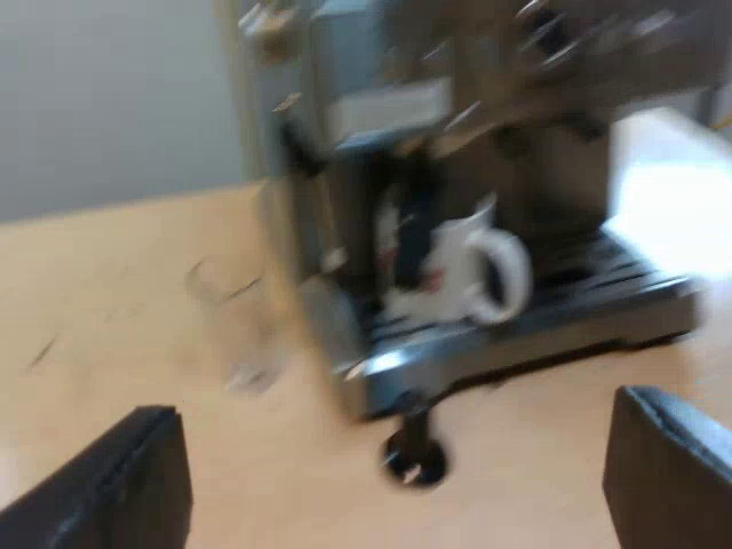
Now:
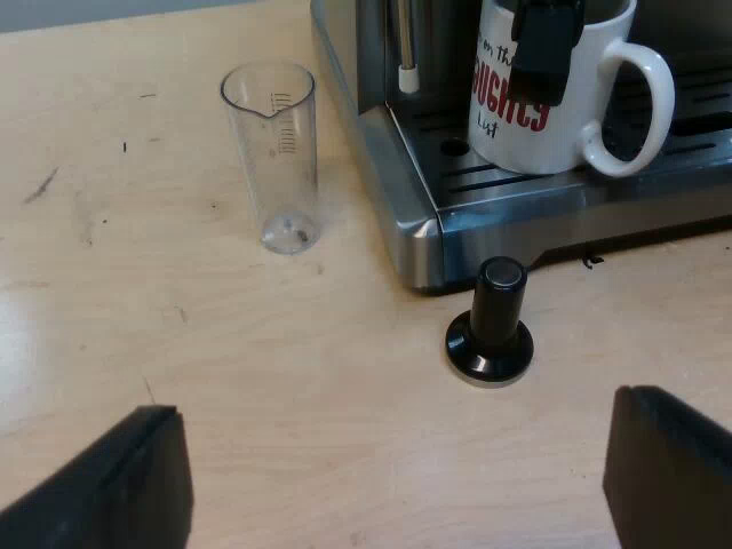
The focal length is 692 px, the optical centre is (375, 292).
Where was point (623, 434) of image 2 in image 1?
on the gripper
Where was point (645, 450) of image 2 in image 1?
on the gripper
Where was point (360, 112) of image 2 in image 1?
[303, 281]
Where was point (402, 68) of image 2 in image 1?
[329, 249]
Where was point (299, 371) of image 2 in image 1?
[264, 492]
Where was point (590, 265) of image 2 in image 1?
[491, 390]
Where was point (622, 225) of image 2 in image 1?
[509, 357]
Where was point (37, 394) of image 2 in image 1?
hidden
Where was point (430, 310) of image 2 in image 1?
[367, 434]
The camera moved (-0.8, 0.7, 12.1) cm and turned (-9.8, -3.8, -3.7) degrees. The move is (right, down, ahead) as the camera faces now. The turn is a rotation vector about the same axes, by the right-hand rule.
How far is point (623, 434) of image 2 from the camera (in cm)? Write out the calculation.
Same point in image 1: it moves with the camera, so can't triangulate
Depth by eye: about 11.3 cm
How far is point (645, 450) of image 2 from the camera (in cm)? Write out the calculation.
Same point in image 1: it moves with the camera, so can't triangulate
Depth by eye: about 10.4 cm
